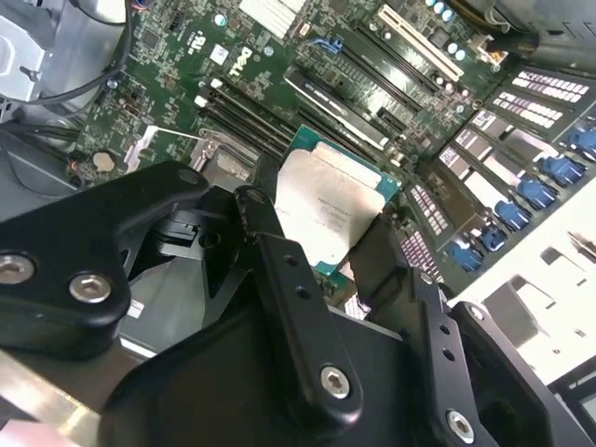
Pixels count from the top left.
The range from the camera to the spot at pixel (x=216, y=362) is 6.4cm.
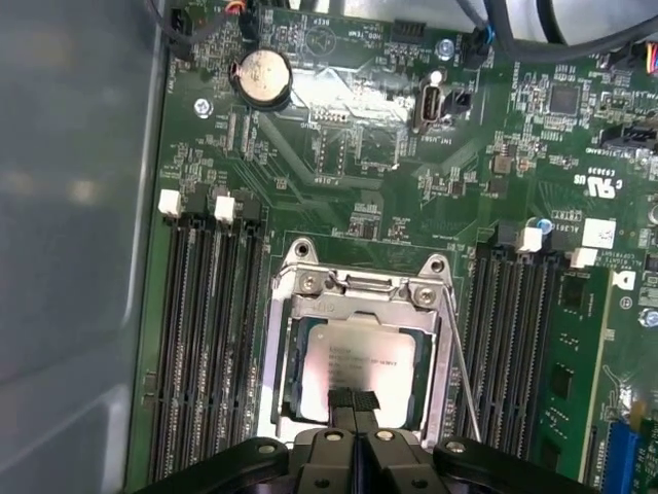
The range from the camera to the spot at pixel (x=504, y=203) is 16.9cm.
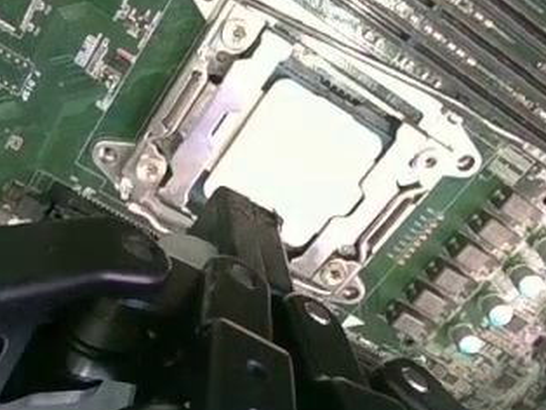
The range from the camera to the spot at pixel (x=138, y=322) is 10.7cm.
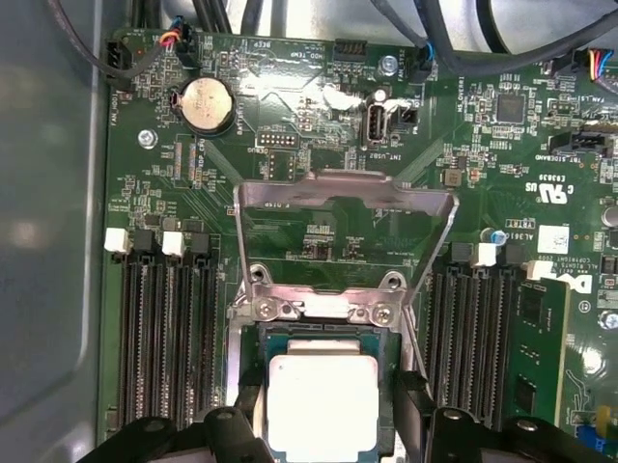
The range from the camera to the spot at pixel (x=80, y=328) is 14.7cm.
